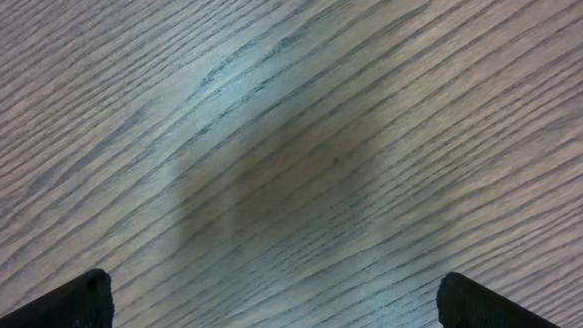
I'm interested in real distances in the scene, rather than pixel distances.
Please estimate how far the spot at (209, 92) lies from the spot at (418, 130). 0.107 metres
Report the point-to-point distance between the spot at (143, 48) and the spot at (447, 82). 0.151 metres
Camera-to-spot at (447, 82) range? 0.164 metres
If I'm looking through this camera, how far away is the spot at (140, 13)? 0.154 metres
